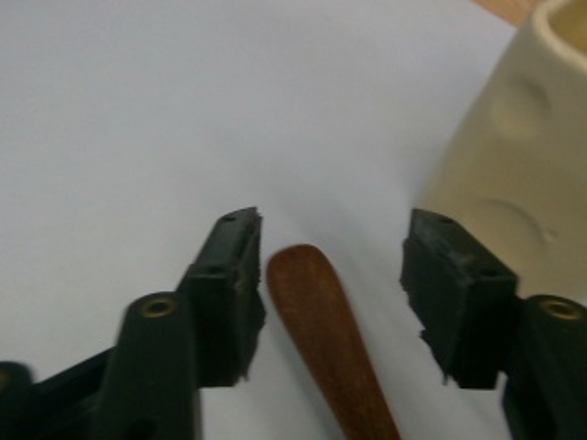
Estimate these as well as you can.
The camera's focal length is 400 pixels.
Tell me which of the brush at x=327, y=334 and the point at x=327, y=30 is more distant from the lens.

The point at x=327, y=30, by depth.

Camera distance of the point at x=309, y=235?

Roughly 20 cm.

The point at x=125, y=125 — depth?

Roughly 22 cm from the viewpoint.

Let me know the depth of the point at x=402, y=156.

That's 23 cm.

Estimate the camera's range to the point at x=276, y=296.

Its depth is about 16 cm.

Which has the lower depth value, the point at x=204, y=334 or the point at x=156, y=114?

The nearer one is the point at x=204, y=334.

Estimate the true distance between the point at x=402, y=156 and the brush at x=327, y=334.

The distance is about 12 cm.

